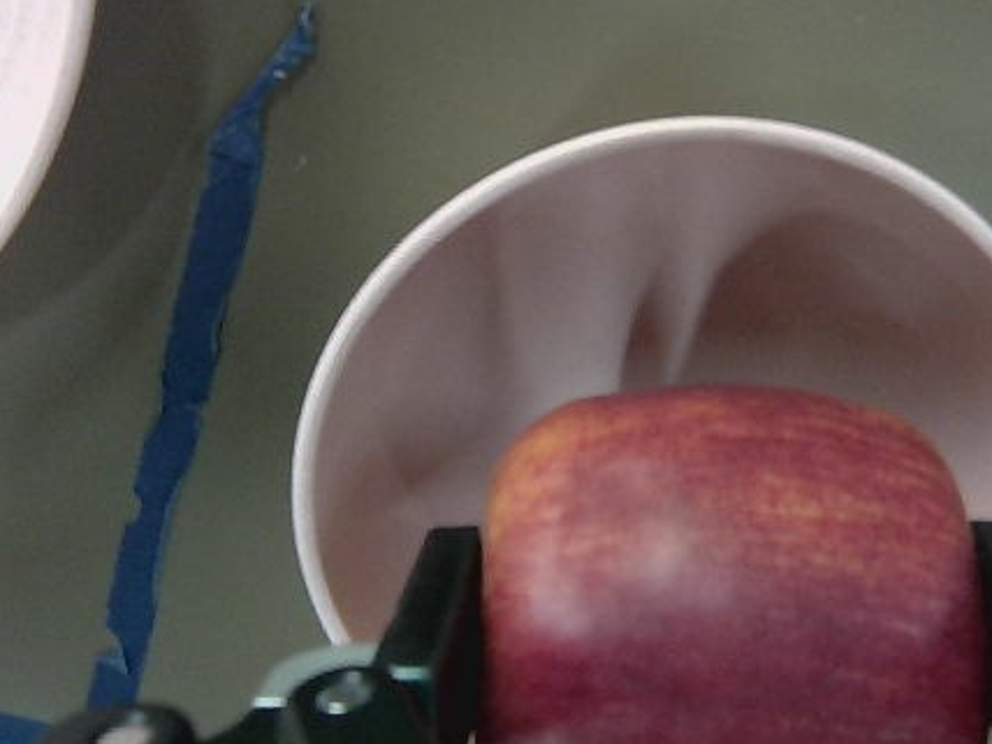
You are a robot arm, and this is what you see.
From the end effector fingertips to the apple it is 3 centimeters.
